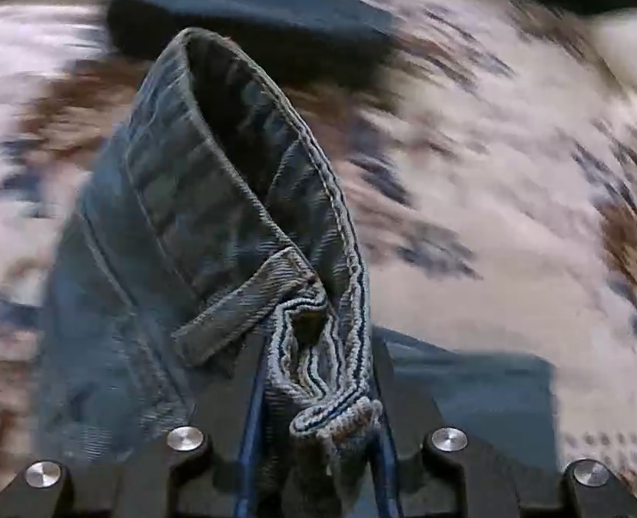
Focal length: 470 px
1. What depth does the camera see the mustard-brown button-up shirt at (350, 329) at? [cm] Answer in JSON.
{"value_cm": null}
